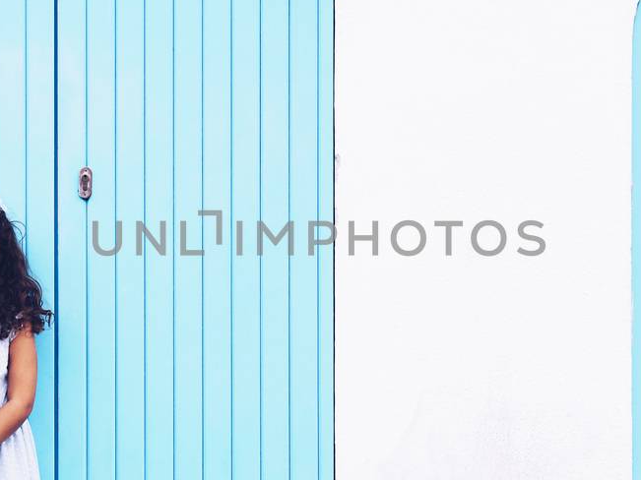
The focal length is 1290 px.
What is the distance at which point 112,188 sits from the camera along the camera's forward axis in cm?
439

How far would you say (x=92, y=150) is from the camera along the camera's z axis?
14.4 feet

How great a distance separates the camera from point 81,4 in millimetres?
4379

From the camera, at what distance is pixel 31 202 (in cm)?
437

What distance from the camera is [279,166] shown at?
441cm

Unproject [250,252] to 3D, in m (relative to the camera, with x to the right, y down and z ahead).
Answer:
(-0.24, 0.04, 4.41)

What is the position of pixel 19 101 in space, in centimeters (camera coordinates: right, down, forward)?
(-102, -47, 437)

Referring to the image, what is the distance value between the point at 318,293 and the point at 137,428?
768 millimetres

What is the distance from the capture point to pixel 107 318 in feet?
14.4

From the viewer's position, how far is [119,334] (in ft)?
14.4

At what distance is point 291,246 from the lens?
174 inches

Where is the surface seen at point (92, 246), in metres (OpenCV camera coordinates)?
(-0.78, 0.02, 4.38)

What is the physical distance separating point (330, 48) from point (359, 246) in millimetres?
683

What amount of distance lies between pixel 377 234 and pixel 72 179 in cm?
106

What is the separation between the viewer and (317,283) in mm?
4411

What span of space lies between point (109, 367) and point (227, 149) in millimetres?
846
